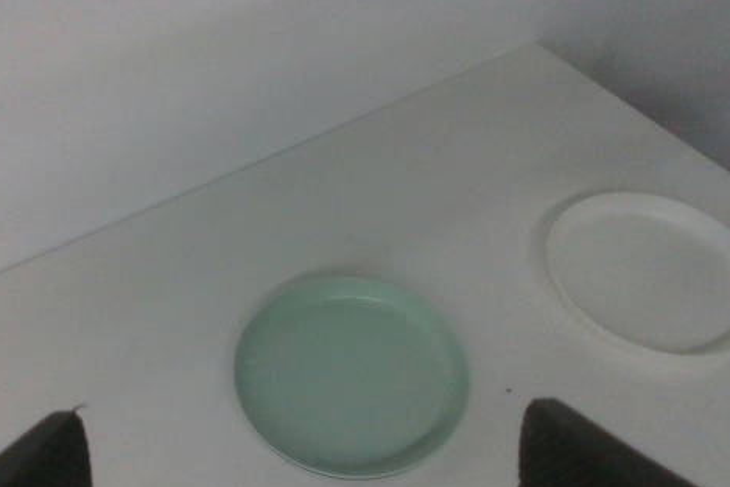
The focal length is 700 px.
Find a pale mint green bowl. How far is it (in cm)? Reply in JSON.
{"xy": [352, 375], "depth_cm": 57.8}
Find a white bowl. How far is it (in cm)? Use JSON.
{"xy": [645, 269], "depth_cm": 63.0}
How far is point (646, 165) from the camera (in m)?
0.713
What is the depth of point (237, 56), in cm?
63.5
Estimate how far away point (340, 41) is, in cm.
69.1
